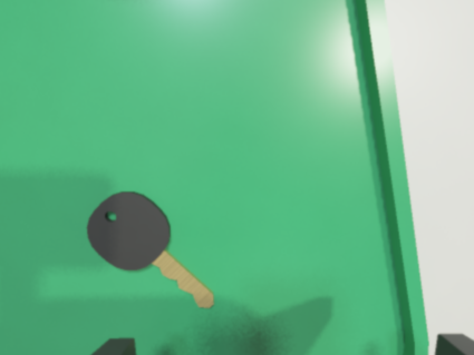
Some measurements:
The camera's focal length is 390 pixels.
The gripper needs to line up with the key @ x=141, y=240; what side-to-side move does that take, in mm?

49 mm to the left or so.

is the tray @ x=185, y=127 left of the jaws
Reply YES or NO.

YES

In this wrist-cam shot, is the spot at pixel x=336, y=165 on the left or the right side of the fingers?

Pretty sure it's right.

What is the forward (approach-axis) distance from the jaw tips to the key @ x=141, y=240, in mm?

Around 48 mm to go.

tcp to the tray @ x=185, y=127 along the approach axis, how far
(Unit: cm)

Estimated 5.3 cm.

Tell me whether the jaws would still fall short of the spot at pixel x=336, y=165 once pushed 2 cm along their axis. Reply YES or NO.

YES

